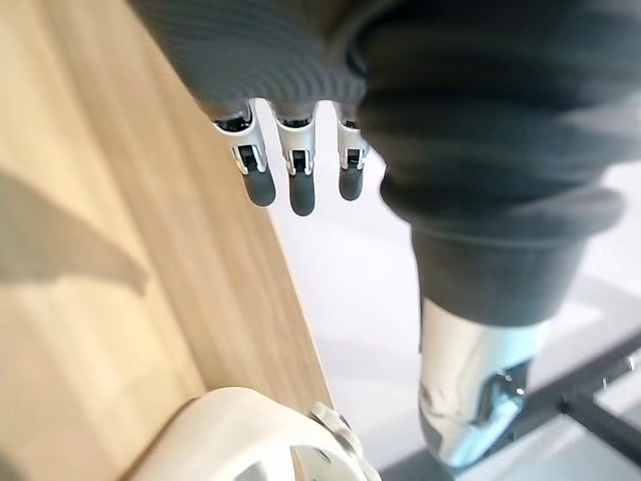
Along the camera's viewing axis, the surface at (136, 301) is 0.13 m out.
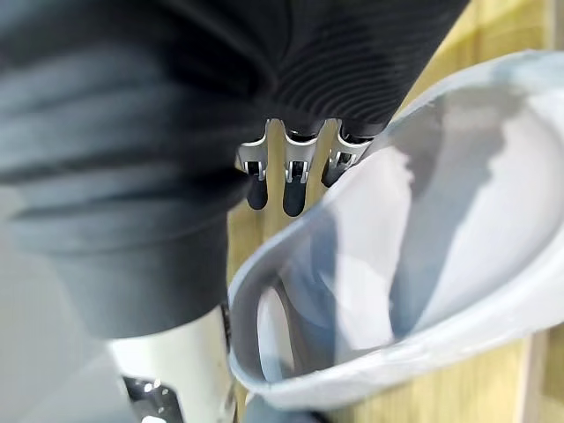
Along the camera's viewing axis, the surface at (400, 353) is 0.11 m out.
